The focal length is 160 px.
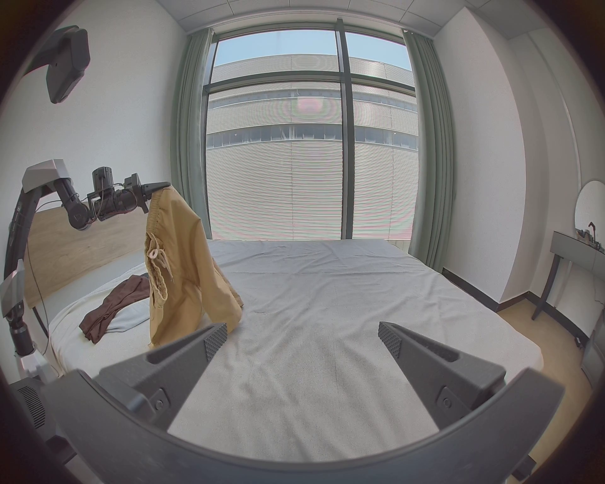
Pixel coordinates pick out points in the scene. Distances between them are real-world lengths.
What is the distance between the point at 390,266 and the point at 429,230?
88.2 cm

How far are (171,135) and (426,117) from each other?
2502 mm

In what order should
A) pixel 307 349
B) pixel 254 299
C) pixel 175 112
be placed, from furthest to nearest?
pixel 175 112 → pixel 254 299 → pixel 307 349

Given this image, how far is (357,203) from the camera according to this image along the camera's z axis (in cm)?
145.4

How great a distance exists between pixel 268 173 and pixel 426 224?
62.90 inches

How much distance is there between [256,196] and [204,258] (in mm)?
1244

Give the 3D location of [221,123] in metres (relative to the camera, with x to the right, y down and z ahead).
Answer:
(-0.828, -1.211, 1.341)

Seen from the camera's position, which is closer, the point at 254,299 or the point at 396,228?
the point at 254,299

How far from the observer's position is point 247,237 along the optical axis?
1612 mm

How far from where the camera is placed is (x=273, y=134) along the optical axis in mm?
1387

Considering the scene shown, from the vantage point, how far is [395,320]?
17.95 inches

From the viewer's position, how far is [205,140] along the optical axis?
1376 mm

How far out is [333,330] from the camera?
44.6 cm

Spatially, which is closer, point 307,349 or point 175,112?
point 307,349

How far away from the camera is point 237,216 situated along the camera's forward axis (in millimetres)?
1558

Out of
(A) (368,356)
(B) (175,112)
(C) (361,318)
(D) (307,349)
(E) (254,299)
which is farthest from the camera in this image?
(B) (175,112)

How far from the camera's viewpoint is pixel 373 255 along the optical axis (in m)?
1.061

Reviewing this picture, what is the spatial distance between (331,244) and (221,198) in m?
1.158

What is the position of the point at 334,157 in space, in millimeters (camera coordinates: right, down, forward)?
(310, -814, 1453)

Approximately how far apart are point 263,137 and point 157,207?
140.9 centimetres

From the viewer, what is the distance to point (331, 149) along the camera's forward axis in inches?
56.42

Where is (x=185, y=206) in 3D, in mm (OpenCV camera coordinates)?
(-304, -92, 364)

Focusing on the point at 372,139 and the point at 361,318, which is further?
the point at 372,139
